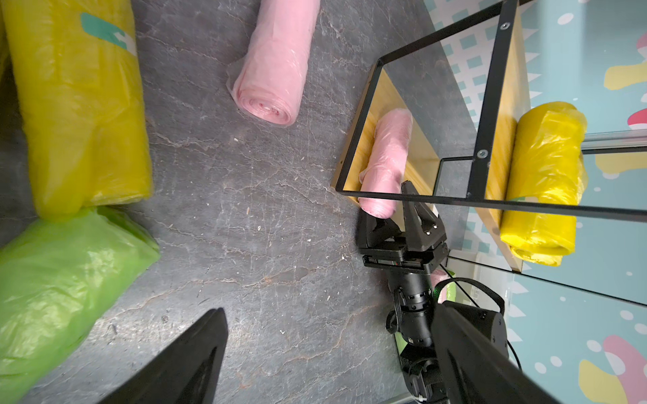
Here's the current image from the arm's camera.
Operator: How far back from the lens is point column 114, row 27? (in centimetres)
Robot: Along the camera's viewing axis, point column 114, row 27 is 12.9 centimetres out.
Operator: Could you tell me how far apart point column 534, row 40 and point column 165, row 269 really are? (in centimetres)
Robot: Going straight from point column 534, row 40 to point column 165, row 269 covers 74.9 centimetres.
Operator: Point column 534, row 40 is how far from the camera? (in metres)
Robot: Relative to the camera, point column 534, row 40 sits at a depth of 0.484 metres.
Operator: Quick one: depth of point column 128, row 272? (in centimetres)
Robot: Relative to the camera, point column 128, row 272 sits at a depth of 13.7 centimetres.
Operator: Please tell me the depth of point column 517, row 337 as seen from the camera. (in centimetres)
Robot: In this image, the depth of point column 517, row 337 is roughly 60.5 centimetres.
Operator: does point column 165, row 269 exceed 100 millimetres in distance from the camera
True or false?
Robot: True.
